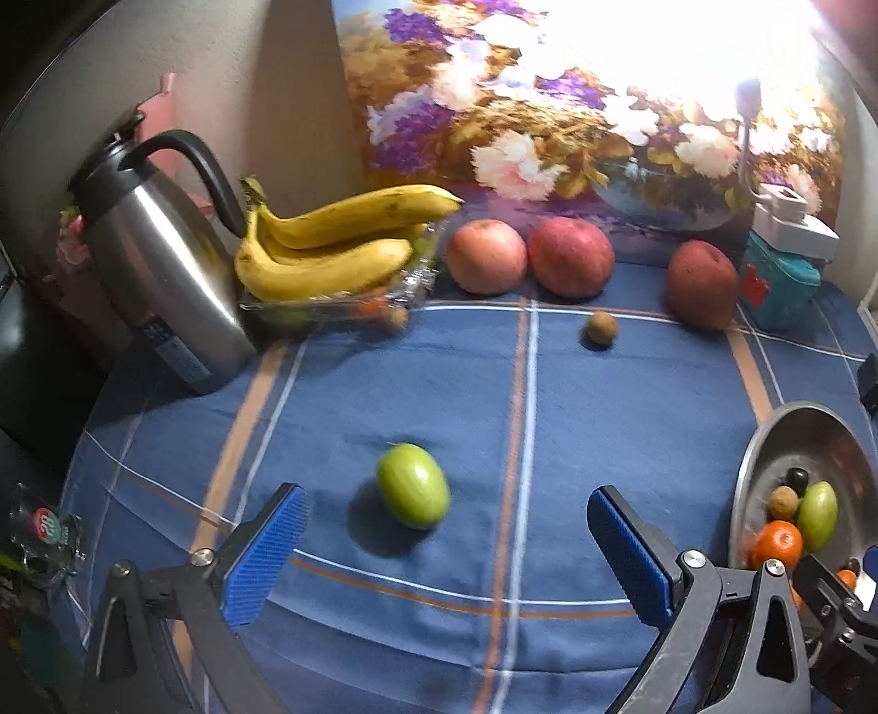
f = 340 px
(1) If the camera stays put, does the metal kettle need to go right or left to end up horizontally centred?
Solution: right
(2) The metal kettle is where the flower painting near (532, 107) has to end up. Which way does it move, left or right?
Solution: left
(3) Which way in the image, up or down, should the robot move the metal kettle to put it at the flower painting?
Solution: up
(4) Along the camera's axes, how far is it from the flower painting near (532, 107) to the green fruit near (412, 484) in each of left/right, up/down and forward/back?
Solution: 0.093m left, 0.296m down, 0.039m back
